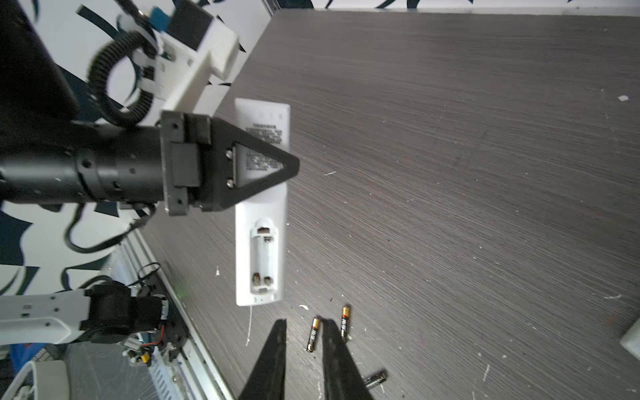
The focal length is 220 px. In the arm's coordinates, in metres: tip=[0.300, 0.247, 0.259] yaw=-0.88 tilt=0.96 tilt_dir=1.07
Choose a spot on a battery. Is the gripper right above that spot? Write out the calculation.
Battery: pixel (316, 320)
Spot straight below the gripper: (393, 311)
Error right in the picture ≈ -0.109 m
Error up in the picture ≈ -0.011 m
Picture right, in the arm's axes = (cos(yaw), sin(yaw)) = (cos(-0.88), sin(-0.88)) = (0.637, -0.771)
Picture up, in the arm's axes = (-sin(yaw), cos(yaw)) = (0.771, 0.637)
Move = error right * picture right + error up * picture up = -0.109 * (0.637, -0.771) + (-0.011) * (0.771, 0.637) = (-0.078, 0.077) m
New position = tip + move = (0.300, 0.247) + (-0.078, 0.077) = (0.222, 0.324) m
Length of the move = sqrt((-0.078)^2 + 0.077^2) = 0.110 m
Lined up (within 0.02 m)? 0.110 >= 0.02, so no
